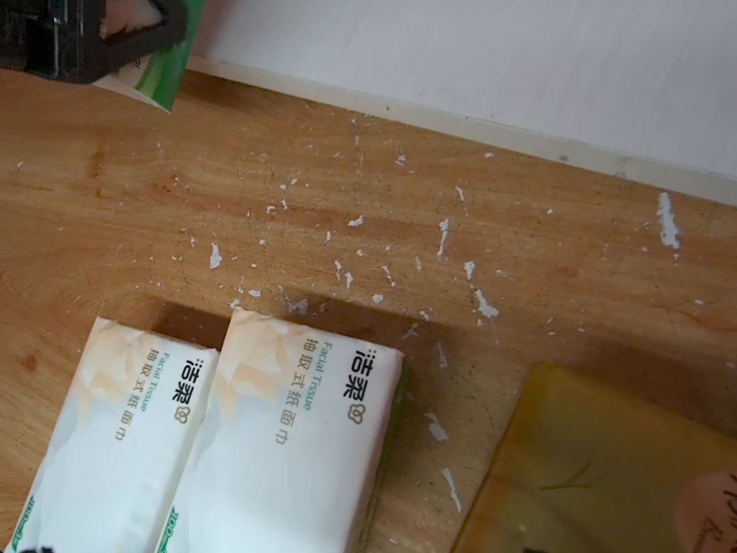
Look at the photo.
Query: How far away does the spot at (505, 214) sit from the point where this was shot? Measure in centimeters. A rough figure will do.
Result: 28
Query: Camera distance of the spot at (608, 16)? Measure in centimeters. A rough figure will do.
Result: 23
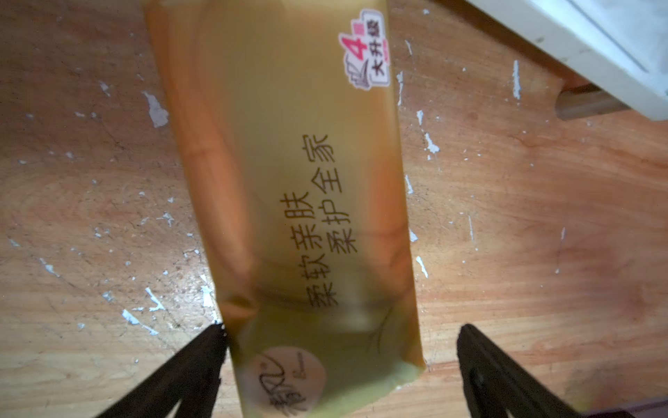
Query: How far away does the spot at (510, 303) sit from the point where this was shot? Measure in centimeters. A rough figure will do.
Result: 21
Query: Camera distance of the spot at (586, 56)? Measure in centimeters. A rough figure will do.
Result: 13
